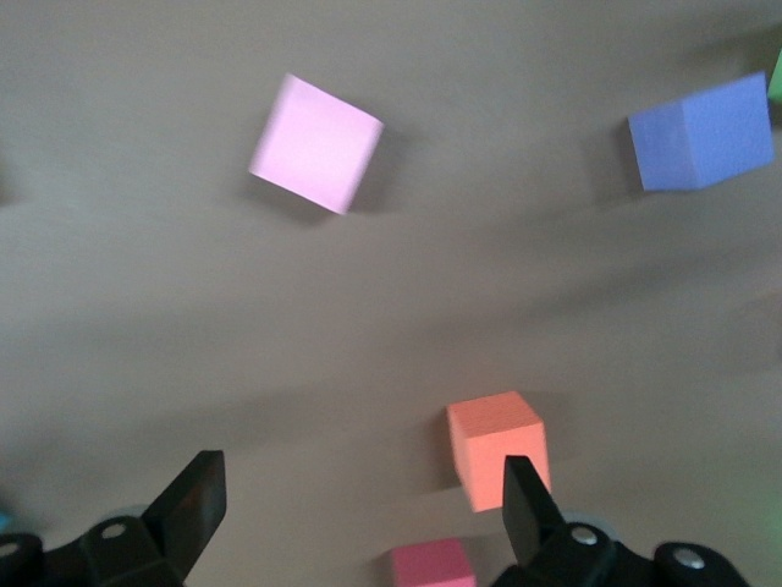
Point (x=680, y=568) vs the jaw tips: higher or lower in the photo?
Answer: Point (x=680, y=568) is lower in the photo.
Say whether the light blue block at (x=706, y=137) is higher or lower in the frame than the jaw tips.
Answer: The light blue block at (x=706, y=137) is higher in the frame.
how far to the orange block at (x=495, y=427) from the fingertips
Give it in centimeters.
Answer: roughly 20.6 cm
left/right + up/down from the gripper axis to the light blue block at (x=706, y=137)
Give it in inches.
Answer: The in-plane displacement from the gripper axis to the light blue block at (x=706, y=137) amounts to 8.6 in to the right and 6.1 in up.
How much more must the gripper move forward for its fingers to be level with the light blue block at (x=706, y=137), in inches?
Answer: It's 6.4 in.
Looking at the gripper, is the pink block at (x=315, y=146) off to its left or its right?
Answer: Left!
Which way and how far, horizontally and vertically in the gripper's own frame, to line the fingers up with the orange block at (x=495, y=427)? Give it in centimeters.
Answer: The in-plane displacement from the gripper axis to the orange block at (x=495, y=427) amounts to 8.4 cm to the right and 4.9 cm down.
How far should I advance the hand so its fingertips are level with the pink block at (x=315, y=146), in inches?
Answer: About 5.3 in.
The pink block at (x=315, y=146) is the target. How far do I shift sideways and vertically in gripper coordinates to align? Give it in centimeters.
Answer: To center the pink block at (x=315, y=146) on the tool axis, the gripper moves 3.8 cm to the left and 14.3 cm up.
